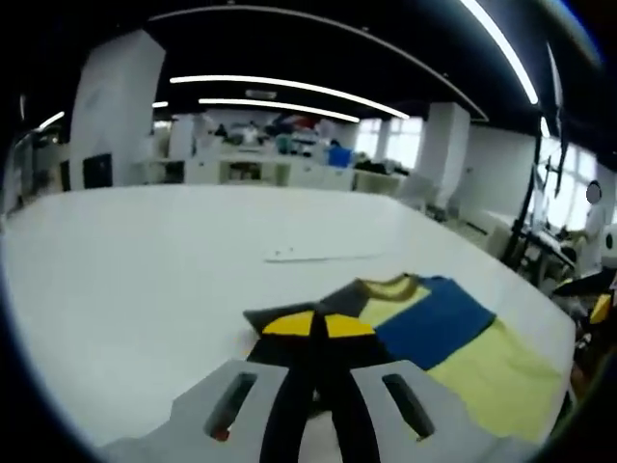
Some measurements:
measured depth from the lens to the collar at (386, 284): 0.35 meters
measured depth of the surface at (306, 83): 3.79 meters
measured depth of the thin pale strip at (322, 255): 0.43 meters
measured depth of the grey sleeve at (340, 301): 0.30 meters
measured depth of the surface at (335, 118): 5.95 meters
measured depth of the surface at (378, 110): 5.42 meters
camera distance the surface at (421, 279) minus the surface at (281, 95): -4.76 meters
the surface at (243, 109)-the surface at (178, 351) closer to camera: The surface at (178, 351)
